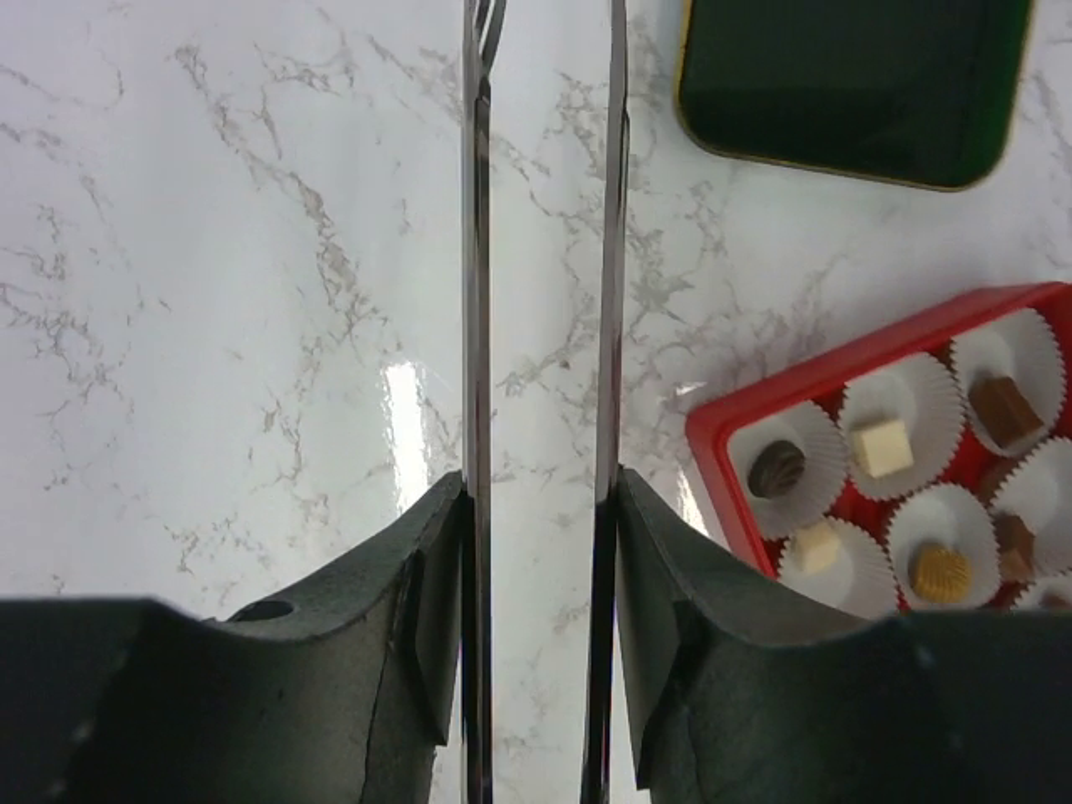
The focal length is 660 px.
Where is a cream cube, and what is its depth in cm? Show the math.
Location: (880, 444)
Edges: (855, 458), (909, 441)
Apparent size = √((909 - 855)² + (458 - 441)²) = 57 px
Physical size ≈ 3.1 cm
Depth = focal length × physical size / apparent size = 660 × 3.1 / 57 = 35.9 cm
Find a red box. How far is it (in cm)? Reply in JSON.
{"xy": [816, 381], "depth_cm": 32.9}
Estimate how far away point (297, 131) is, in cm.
34.9
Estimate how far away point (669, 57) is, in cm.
35.4
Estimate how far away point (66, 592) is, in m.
0.369
